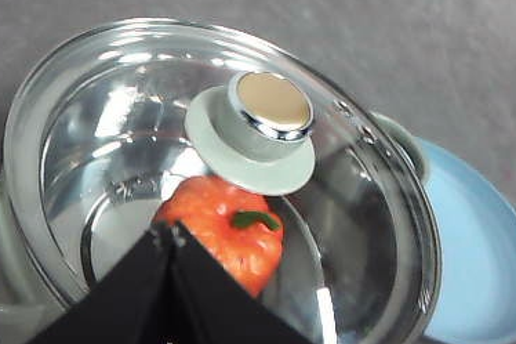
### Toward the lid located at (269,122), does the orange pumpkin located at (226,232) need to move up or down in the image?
up

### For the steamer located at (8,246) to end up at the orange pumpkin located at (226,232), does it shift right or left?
right

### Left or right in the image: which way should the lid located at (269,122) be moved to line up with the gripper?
left

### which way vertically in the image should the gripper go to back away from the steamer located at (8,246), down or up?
up

